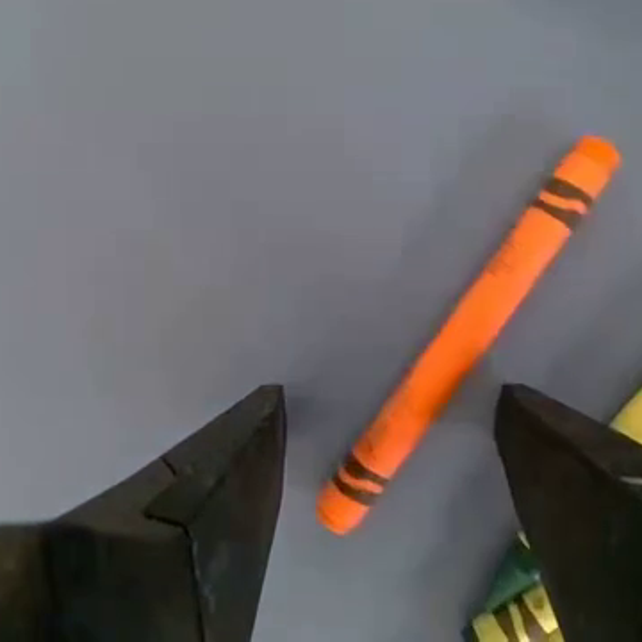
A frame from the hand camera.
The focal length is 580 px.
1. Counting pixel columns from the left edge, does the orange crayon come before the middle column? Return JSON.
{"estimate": "no"}
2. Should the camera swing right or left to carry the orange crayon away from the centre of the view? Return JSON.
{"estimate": "left"}
